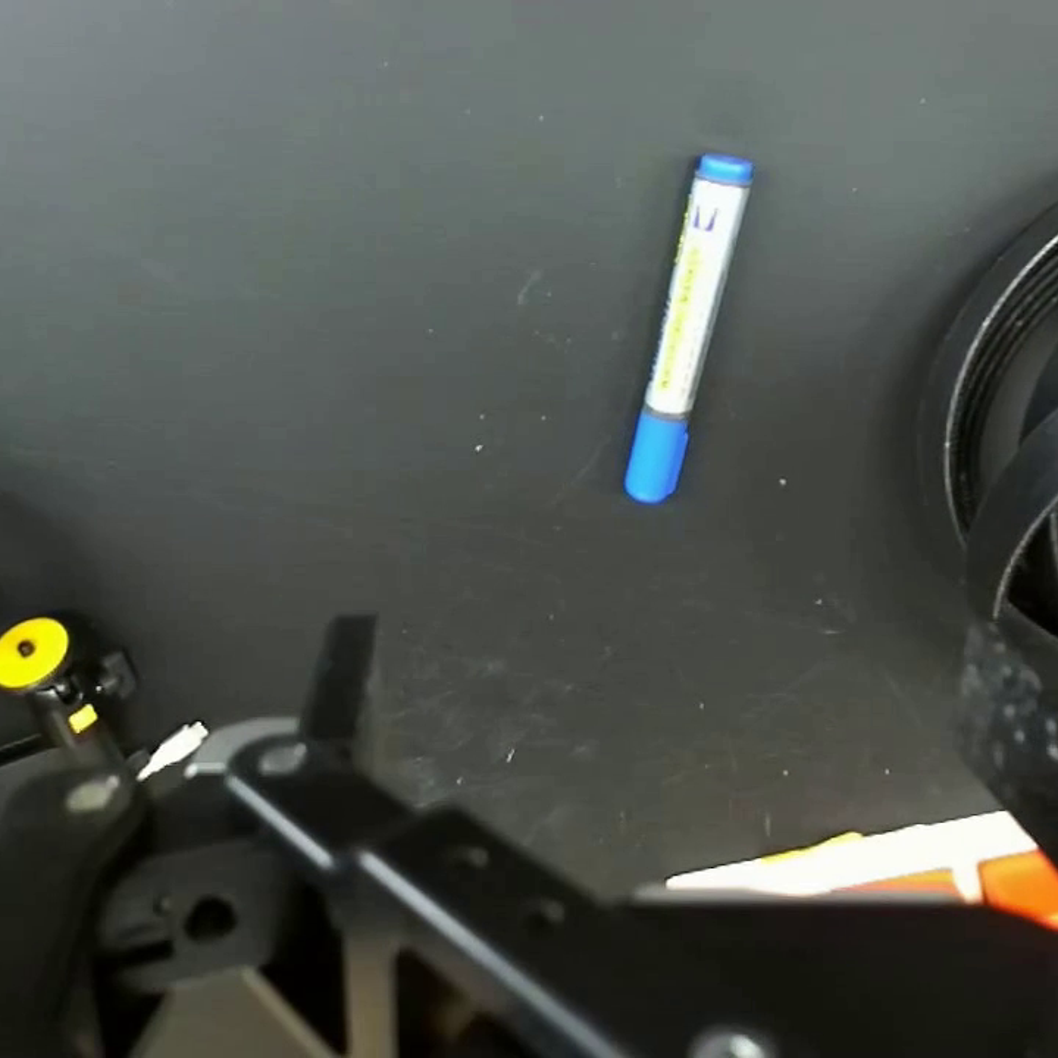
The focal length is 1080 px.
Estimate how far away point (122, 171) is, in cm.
39.1
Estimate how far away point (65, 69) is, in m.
0.376
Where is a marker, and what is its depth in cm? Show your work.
Position in the image: (685, 326)
Edge pixels: (648, 503), (727, 156)
Size in pixels = √((727 − 648)² + (503 − 156)²) = 356 px
Real size ≈ 13.4 cm
Depth = focal length × real size ÷ size in pixels = 1080 × 13.4 ÷ 356 = 40.7 cm
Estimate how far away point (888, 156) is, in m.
0.372
